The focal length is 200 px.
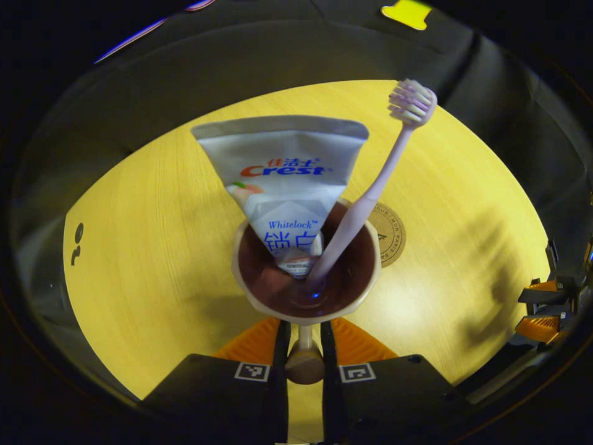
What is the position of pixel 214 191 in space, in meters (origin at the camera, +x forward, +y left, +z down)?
(0.258, 0.116, -0.049)

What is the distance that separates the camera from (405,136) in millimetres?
92

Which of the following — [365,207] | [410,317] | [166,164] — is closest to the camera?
[365,207]

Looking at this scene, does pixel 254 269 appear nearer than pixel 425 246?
Yes

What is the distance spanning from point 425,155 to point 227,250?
35.4 cm

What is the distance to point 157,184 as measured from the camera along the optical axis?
10.66 inches

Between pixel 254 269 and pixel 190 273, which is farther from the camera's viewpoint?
pixel 190 273

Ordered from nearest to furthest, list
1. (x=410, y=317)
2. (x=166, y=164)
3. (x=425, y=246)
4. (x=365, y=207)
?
1. (x=365, y=207)
2. (x=410, y=317)
3. (x=425, y=246)
4. (x=166, y=164)

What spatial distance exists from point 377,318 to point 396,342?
5.0cm

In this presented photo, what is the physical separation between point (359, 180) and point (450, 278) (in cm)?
20.2

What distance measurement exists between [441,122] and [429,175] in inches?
9.24

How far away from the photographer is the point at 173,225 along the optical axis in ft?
0.792

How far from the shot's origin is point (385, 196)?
0.245 meters

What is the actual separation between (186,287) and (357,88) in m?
0.557

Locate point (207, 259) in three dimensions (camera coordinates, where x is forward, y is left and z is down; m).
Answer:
(0.223, 0.110, 0.051)

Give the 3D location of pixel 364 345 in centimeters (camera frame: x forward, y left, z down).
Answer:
(8.5, -3.6, 7.7)

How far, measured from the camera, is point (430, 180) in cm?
25.2

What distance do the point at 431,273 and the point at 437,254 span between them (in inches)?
1.22

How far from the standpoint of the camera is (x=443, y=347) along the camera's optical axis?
6.30 inches

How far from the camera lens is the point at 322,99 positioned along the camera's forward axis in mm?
333

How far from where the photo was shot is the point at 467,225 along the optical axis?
222 mm

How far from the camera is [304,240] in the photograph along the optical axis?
0.296 feet

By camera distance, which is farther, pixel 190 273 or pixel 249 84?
pixel 249 84
